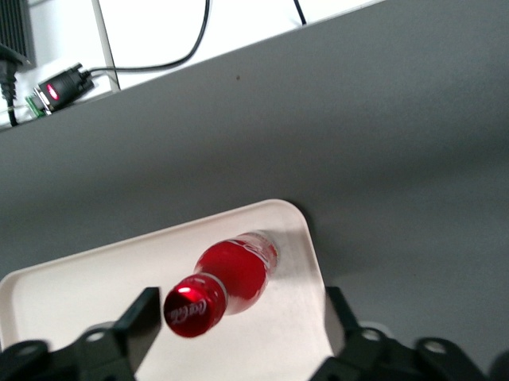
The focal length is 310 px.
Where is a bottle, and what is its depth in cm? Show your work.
Position in the image: (234, 269)
Endpoints: (198, 261), (246, 309)
Size in the image = √((246 - 198)² + (309 - 261)²) = 68 px
True size ≈ 4.0 cm
Distance = focal length × true size / size in the image = 310 × 4.0 / 68 = 18.2 cm
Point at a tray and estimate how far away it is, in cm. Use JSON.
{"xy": [53, 299], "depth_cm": 35.5}
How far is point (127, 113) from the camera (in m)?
0.360
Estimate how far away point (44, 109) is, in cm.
38.2
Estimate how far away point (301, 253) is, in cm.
32.0
